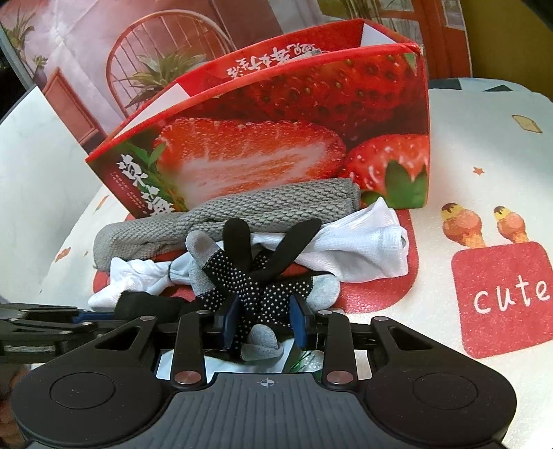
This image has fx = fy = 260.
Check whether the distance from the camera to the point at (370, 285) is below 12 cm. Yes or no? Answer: no
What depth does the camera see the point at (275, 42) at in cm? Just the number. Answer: 26.8
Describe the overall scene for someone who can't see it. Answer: A black gripper reaches towards a small pile of fabric on a table with a decorated, light-coloured covering. Behind the pile are a rolled grey cloth and an open box printed with large strawberries. A round-backed chair and some greenery appear in the background.
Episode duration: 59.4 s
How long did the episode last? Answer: 59.4 seconds
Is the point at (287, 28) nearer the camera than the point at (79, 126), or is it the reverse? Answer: point at (287, 28)
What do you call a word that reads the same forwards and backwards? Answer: A palindrome
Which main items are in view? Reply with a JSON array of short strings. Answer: ["strawberry-print box", "rolled grey cloth", "white cloth", "black polka-dot fabric", "patterned tablecloth", "black gripper"]
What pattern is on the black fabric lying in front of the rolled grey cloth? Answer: It is covered in small white polka dots.
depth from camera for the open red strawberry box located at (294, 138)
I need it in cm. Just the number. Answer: 15.6
